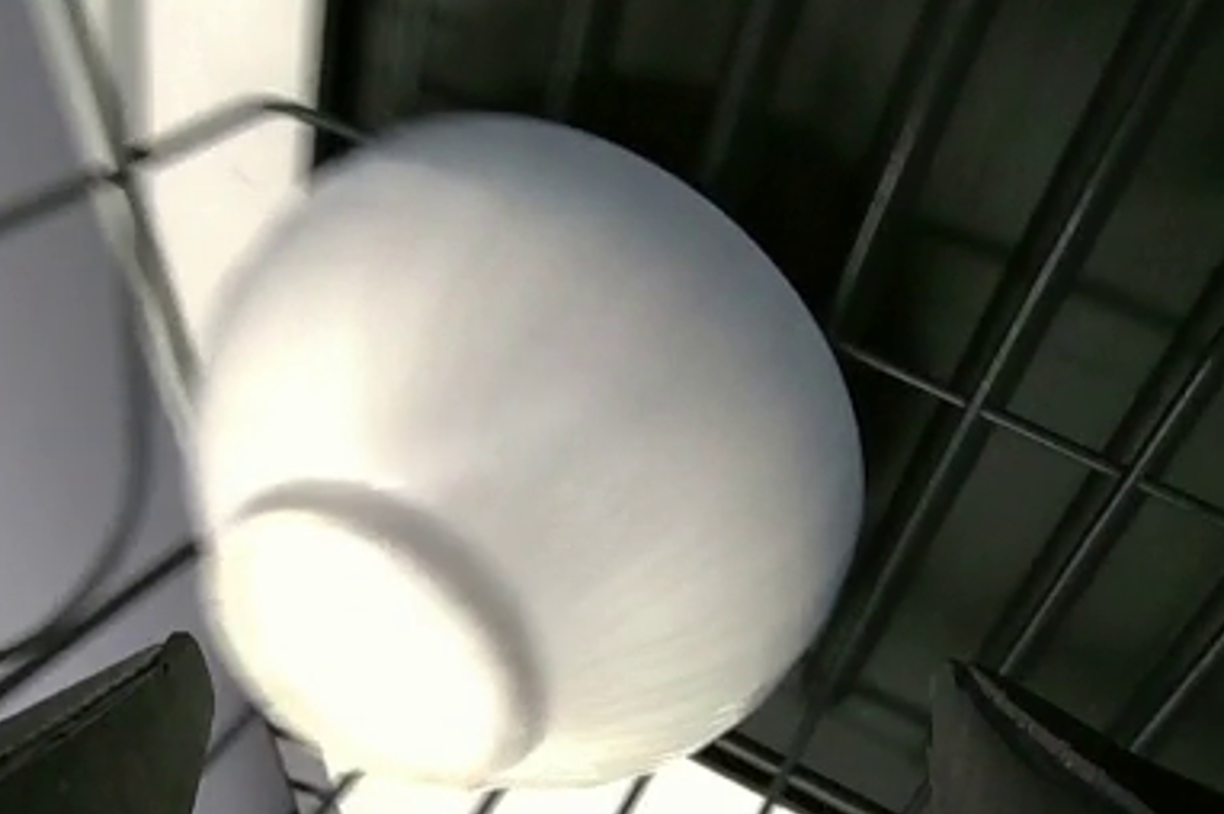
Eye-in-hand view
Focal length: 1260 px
### Grasp planning: width of the white bowl? Reply in plain English.
About 0.105m across.

### Looking at this photo, what's the depth of the white bowl? Reply in plain English.
Its depth is about 0.172m.

